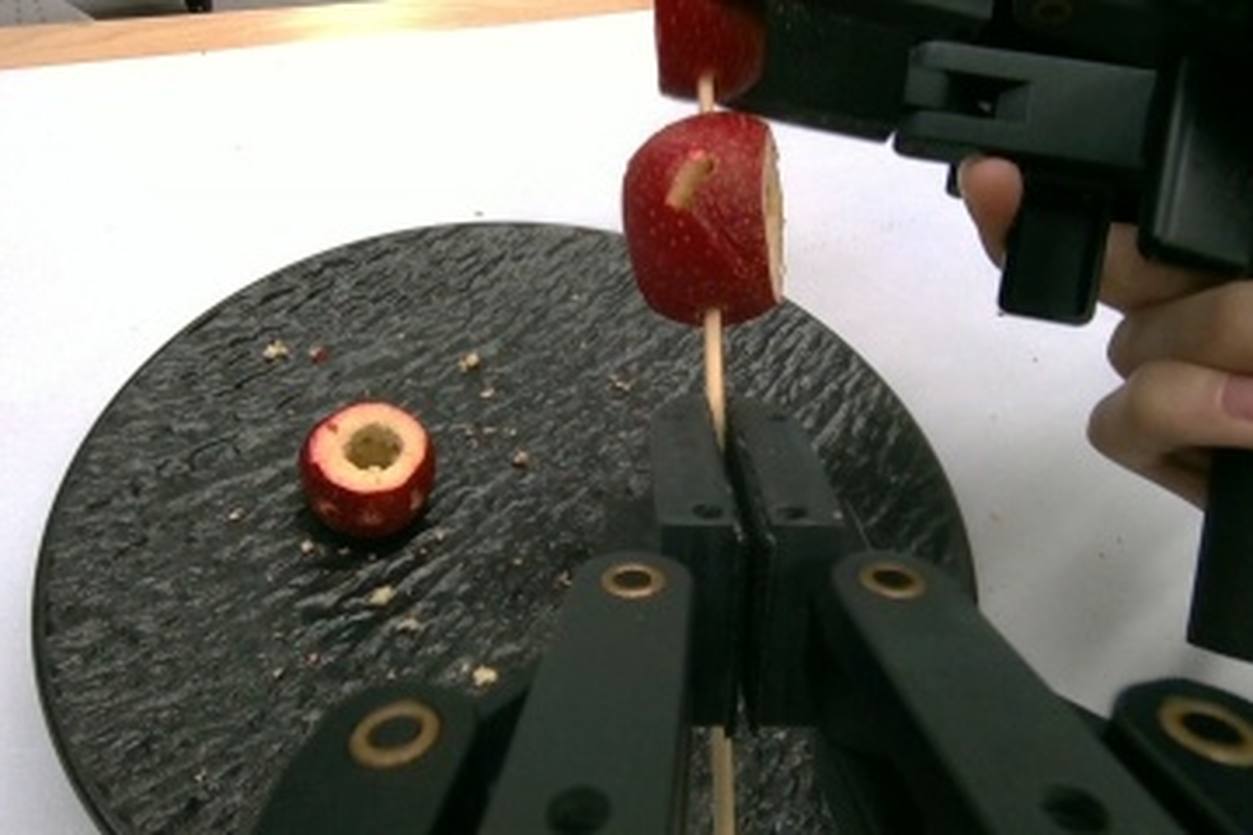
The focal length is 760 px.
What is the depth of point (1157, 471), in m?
0.146
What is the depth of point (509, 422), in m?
0.208
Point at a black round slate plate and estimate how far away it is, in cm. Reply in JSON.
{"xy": [217, 627], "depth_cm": 15.1}
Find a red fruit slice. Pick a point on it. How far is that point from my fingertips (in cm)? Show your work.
Where the fingertips would meet: pixel (705, 468), depth: about 11.4 cm
Red fruit slice: pixel (367, 460), depth: about 17.6 cm
Ahead = object depth - fingertip depth = 17.6 - 11.4 = 6.2 cm
Right of the fingertips: about -7.3 cm
Down from the fingertips: about 0.3 cm
Straight-line distance = sqrt(ahead^2 + right^2 + down^2) = sqrt(6.2^2 + (-7.3)^2 + 0.3^2) = 9.6 cm
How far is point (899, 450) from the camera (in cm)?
20.8
